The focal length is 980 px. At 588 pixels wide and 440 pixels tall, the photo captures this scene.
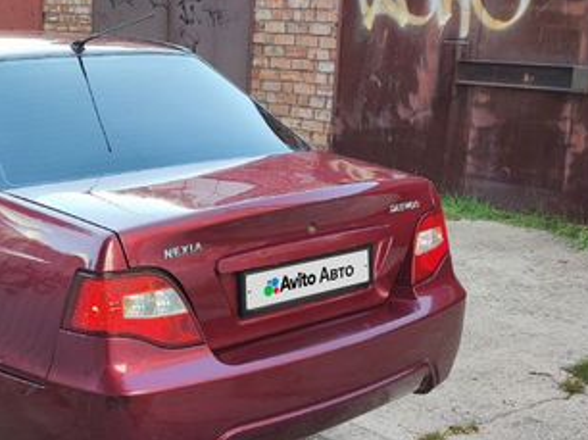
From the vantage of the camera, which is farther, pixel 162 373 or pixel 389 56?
pixel 389 56

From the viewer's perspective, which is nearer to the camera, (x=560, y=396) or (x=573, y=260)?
(x=560, y=396)

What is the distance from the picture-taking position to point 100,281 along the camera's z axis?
7.92 feet

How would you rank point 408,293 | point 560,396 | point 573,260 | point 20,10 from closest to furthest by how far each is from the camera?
point 408,293 < point 560,396 < point 573,260 < point 20,10

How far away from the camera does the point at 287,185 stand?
2.96 meters

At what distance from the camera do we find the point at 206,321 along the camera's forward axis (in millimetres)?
2594

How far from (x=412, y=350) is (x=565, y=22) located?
4.61m

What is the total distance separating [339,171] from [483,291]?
284 cm

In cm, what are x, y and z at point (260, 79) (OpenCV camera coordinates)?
(-33, -130, 920)

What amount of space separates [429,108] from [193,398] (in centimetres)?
583

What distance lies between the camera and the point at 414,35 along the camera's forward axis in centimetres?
801

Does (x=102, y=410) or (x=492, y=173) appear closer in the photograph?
(x=102, y=410)

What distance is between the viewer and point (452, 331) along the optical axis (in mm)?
3329

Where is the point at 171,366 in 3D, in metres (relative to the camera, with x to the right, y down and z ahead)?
(-0.31, 0.37, 2.48)

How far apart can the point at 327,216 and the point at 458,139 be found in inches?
203

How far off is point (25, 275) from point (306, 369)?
821 millimetres

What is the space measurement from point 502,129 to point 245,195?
5.09 m

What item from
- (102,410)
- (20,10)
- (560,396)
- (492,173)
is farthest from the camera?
(20,10)

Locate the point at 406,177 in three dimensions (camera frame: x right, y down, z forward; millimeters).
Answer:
(354, -135, 3279)

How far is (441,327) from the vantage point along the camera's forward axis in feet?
10.7

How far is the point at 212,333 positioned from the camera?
261 centimetres

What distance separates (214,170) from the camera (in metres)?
3.09

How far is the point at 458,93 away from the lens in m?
7.82
